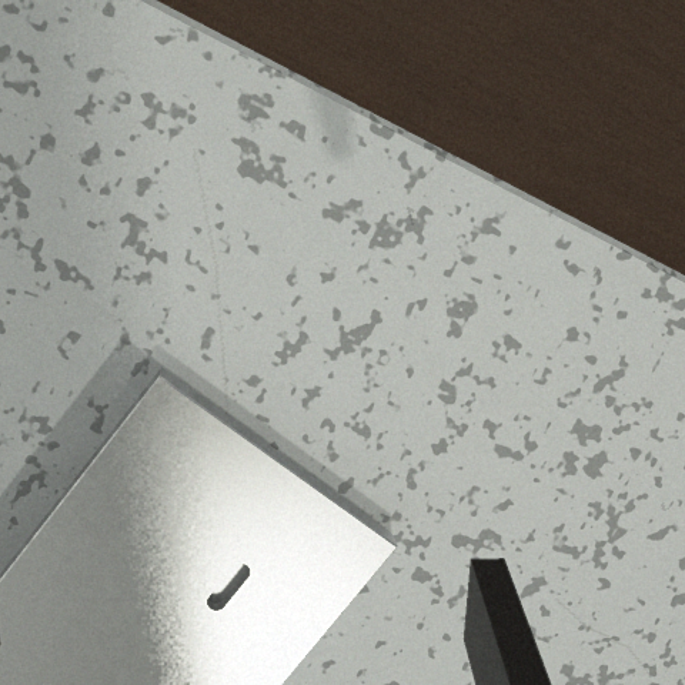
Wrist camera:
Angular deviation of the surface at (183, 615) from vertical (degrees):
90 deg
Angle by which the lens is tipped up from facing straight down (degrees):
15 deg
